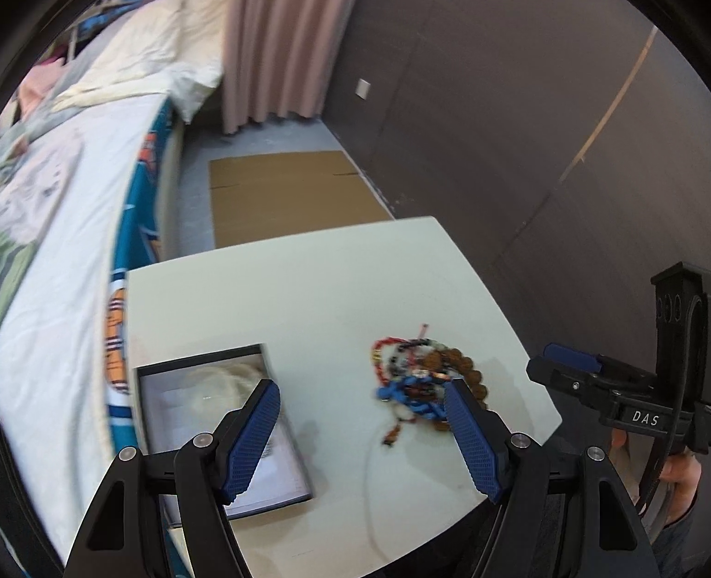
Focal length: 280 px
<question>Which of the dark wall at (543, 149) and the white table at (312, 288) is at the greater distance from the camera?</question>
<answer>The dark wall is further away.</answer>
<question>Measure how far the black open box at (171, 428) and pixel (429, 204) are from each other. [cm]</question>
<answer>roughly 96.8 cm</answer>
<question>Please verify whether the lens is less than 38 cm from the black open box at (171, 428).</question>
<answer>yes</answer>
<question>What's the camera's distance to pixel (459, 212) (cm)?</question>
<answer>About 83.4 cm.</answer>
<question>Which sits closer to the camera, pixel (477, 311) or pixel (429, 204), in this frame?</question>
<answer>Should be pixel (477, 311).</answer>
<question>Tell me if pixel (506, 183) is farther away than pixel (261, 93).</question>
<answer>no</answer>
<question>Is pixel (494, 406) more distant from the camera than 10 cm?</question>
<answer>yes</answer>
